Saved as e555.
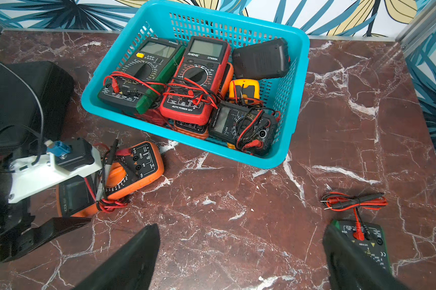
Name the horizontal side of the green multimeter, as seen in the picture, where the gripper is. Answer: right
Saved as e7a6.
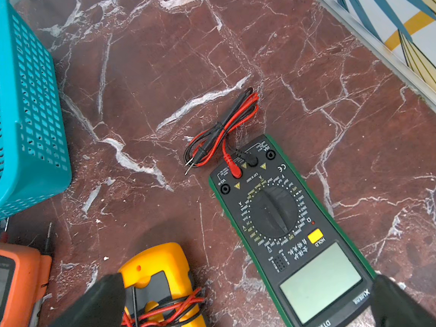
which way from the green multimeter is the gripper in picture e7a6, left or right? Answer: left
